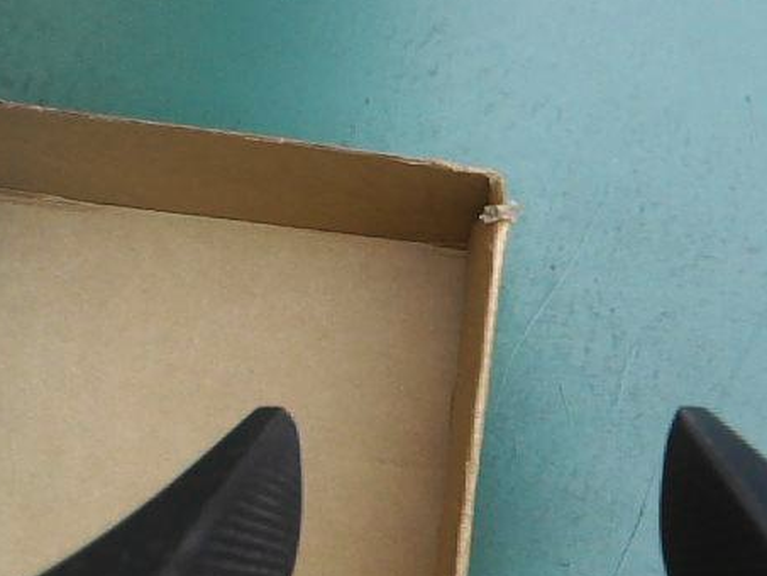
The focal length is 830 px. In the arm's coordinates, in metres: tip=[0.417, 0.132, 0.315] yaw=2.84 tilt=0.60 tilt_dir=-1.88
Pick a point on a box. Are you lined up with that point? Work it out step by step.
Box: at (144, 282)
Spot straight below the gripper: (466, 455)
Gap right in the image ≈ -0.138 m
Gap up in the image ≈ 0.069 m
Image right, in the arm's axes = (cos(yaw), sin(yaw)) = (cos(2.84), sin(2.84)) = (-0.955, 0.297)
Image up, in the arm's axes = (-sin(yaw), cos(yaw)) = (-0.297, -0.955)
Move = gap right × image right + gap up × image up = -0.138 × (-0.955, 0.297) + 0.069 × (-0.297, -0.955) = (0.111, -0.107) m
Goal = tip + move = (0.417, 0.132) + (0.111, -0.107) = (0.528, 0.025) m
Length of the move = √(0.111² + (-0.107)²) = 0.154 m
Lined up (within 0.02 m)? 0.154 ≥ 0.02, so no
